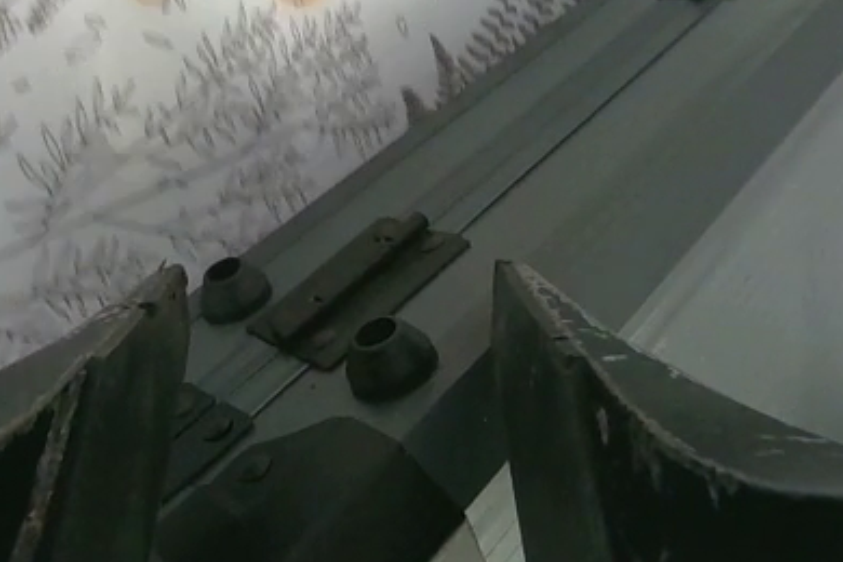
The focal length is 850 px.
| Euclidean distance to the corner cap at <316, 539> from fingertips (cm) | 5 |
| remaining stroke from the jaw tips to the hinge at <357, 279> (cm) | 1 |
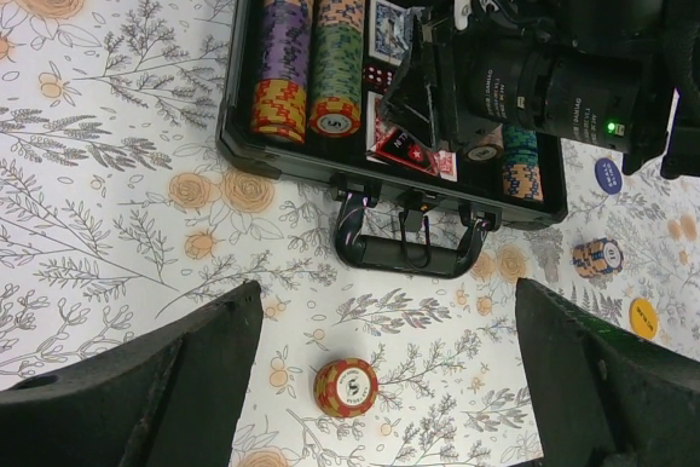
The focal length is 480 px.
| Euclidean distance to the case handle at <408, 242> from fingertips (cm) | 24 |
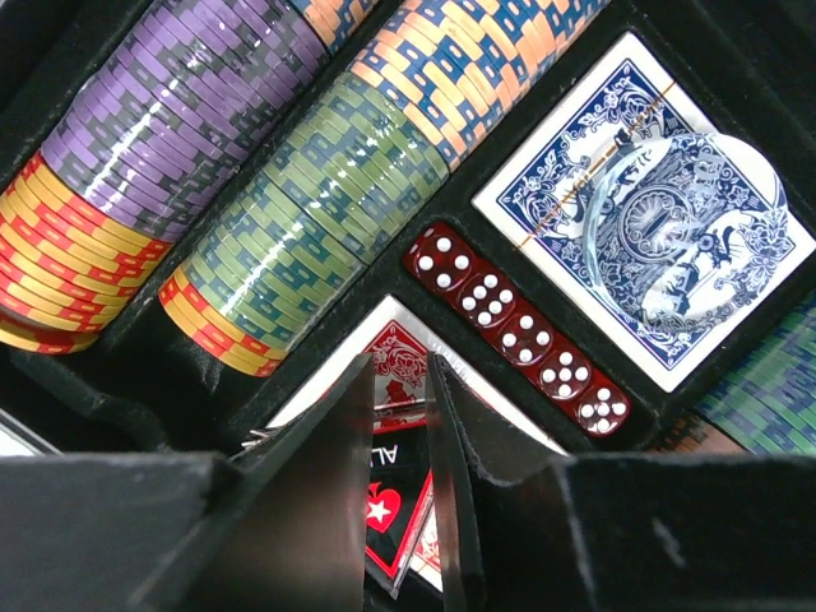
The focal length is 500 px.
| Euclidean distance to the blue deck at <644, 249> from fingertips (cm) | 8 |
